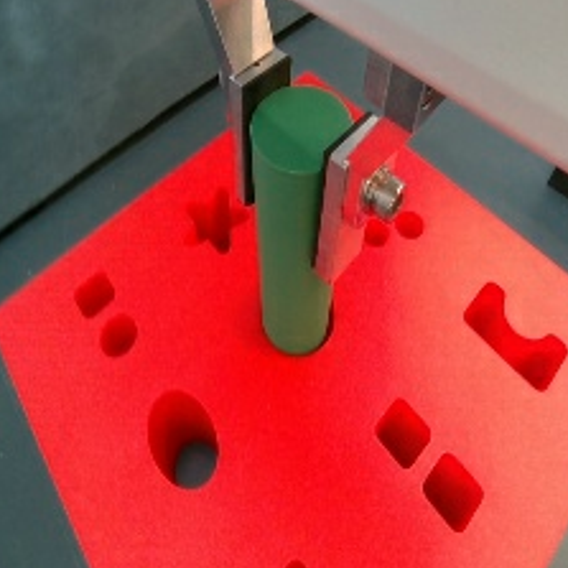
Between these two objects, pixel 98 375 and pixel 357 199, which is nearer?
pixel 357 199

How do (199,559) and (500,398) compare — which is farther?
(500,398)

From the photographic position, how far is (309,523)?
0.152 m

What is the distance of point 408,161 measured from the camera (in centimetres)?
24.1

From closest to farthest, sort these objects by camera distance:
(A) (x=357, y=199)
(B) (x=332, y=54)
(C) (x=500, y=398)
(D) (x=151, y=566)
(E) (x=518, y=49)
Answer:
(E) (x=518, y=49) < (A) (x=357, y=199) < (D) (x=151, y=566) < (C) (x=500, y=398) < (B) (x=332, y=54)

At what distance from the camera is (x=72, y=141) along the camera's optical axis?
30.7 cm

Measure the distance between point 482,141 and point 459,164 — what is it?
0.031 m

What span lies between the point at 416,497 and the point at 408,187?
13.0cm

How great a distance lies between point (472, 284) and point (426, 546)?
0.099 m

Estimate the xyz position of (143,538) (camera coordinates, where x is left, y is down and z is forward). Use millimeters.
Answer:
(54, 74, 149)

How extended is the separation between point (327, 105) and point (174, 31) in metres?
0.266

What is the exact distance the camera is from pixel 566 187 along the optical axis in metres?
0.293

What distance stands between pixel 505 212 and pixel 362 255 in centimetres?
14.5

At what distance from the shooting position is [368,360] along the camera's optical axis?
183 millimetres

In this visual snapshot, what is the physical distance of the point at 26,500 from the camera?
0.204 m

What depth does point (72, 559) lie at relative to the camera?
0.191 m

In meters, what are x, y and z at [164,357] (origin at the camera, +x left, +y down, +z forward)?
(0.056, 0.026, 0.184)

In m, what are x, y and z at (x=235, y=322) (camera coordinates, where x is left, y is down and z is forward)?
(0.024, 0.014, 0.193)

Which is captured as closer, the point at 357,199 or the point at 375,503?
the point at 357,199

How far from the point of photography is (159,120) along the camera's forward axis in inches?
13.68

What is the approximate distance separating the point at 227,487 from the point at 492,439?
0.110 m

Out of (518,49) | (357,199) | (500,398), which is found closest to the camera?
(518,49)

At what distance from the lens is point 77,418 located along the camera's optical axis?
0.171m
